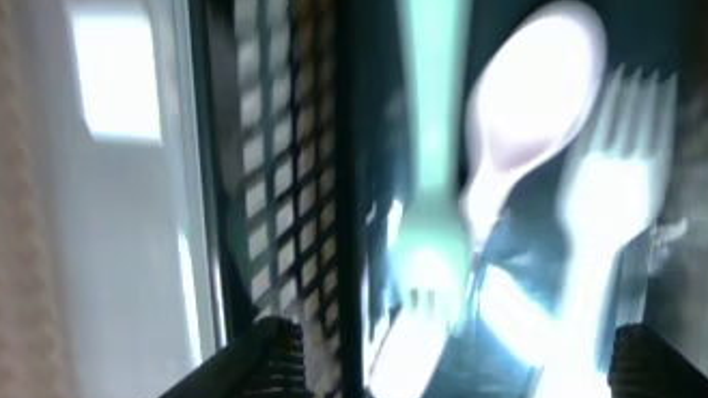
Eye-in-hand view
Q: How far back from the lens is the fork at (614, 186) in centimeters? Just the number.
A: 22.7
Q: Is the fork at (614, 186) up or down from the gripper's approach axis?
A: down
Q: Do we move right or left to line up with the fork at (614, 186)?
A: right
